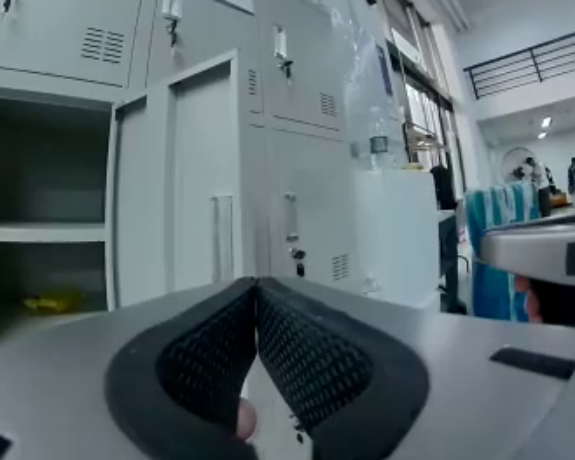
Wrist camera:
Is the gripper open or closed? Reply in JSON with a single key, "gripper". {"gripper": "closed"}
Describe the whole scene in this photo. A gripper with black, textured fingers points towards a bank of grey metal lockers, some with keys hanging from their locks. One locker stands open, showing a shelf and something yellow inside. To the right are a clear bottle, blue material and tall windows, with a railing higher up in the background.
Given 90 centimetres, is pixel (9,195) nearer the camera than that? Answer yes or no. yes
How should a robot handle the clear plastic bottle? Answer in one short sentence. Grip it gently around its sides and keep it upright, so that it isn't crushed or tipped over.
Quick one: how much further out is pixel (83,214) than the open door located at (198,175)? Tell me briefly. About 35.1 centimetres.
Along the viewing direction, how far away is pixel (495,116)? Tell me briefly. Approximately 466.4 centimetres.
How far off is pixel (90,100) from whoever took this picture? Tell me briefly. It's about 30.2 centimetres away.
